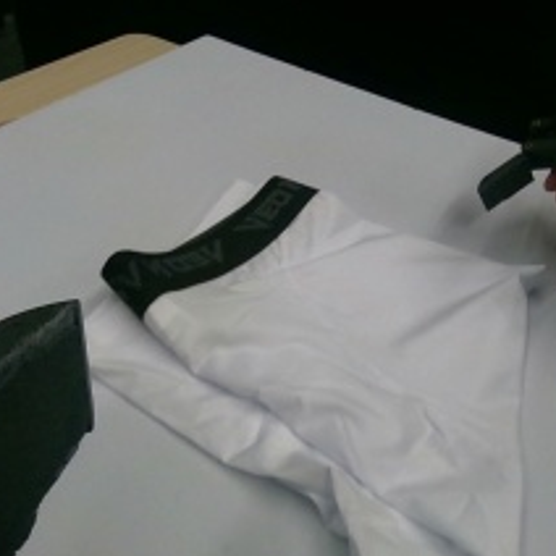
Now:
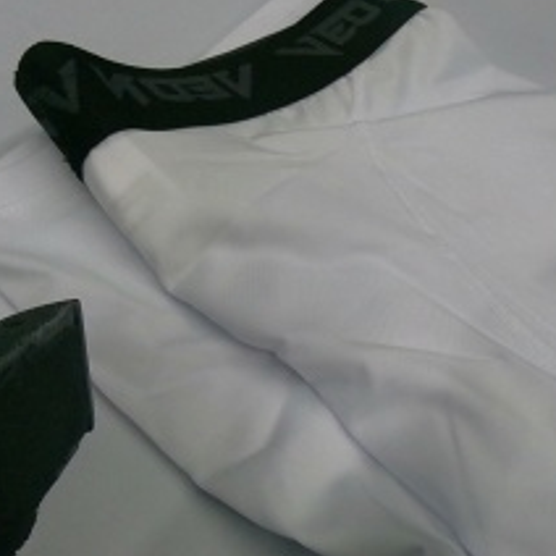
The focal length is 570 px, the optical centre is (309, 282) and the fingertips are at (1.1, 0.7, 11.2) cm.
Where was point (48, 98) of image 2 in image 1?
[124, 281]
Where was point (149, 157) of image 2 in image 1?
[177, 305]
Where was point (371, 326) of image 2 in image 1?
[301, 379]
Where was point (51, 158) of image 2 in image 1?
[122, 308]
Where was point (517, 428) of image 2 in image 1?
[376, 420]
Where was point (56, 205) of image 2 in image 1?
[129, 334]
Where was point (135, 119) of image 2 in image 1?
[167, 285]
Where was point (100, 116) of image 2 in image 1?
[151, 288]
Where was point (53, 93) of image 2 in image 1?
[127, 278]
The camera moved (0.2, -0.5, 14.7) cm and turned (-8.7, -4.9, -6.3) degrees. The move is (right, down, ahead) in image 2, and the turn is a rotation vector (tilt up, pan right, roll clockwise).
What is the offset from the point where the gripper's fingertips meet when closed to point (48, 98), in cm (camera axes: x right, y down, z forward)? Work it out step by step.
In image 1: (124, 281)
Lens distortion: small
Without the rotation = (124, 281) rotated by (8.7, 4.9, 6.3) degrees = (180, 177)
Shift in x = 180 − 48 = 132 px
Pixels from centre = 180 − 309 = -129 px
Depth = (focal length × move right − pixels from centre × move ahead) ÷ shift = (570 × 0.2 − (-129) × 14.7) ÷ 132 = (114 − (-1896.3)) ÷ 132 = 2010.3 ÷ 132 = 15.2 cm
Right of the camera = (x − centre x) × depth ÷ focal length = (48 − 309) × 15.2 ÷ 570 = -7.0 cm
Down from the camera = (y − centre y) × depth ÷ focal length = (98 − 282) × 15.2 ÷ 570 = -4.9 cm
From the fingertips = (right, down, depth) − fingertips = (-7.0, -4.9, 15.2) − (1.1, 0.7, 11.2) = (-8.1, -5.6, 4.0) cm
Between the fingers? no
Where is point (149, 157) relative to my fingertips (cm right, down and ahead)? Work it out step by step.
In image 1: (177, 305)
Lens distortion: small
Without the rotation = (177, 305) rotated by (8.7, 4.9, 6.3) degrees = (230, 207)
Shift in x = 230 − 149 = 81 px
Pixels from centre = 230 − 309 = -79 px
Depth = (focal length × move right − pixels from centre × move ahead) ÷ shift = (570 × 0.2 − (-79) × 14.7) ÷ 81 = (114 − (-1161.3)) ÷ 81 = 1275.3 ÷ 81 = 15.7 cm
Right of the camera = (x − centre x) × depth ÷ focal length = (149 − 309) × 15.7 ÷ 570 = -4.4 cm
Down from the camera = (y − centre y) × depth ÷ focal length = (157 − 282) × 15.7 ÷ 570 = -3.4 cm
From the fingertips = (right, down, depth) − fingertips = (-4.4, -3.4, 15.7) − (1.1, 0.7, 11.2) = (-5.5, -4.1, 4.5) cm
Between the fingers? no
